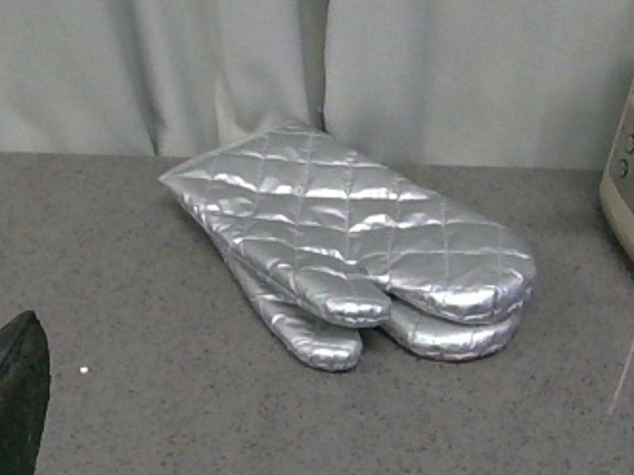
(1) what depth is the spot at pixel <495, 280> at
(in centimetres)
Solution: 48.2 cm
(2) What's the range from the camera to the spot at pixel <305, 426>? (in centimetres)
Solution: 44.4 cm
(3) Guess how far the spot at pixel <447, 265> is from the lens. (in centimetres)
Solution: 49.8 cm
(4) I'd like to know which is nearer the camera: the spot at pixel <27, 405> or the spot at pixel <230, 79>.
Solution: the spot at pixel <27, 405>
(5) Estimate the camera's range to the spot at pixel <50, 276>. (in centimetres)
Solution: 53.9 cm
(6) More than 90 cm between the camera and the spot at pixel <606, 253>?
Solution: nope
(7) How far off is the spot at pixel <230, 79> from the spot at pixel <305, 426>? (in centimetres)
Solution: 31.4 cm
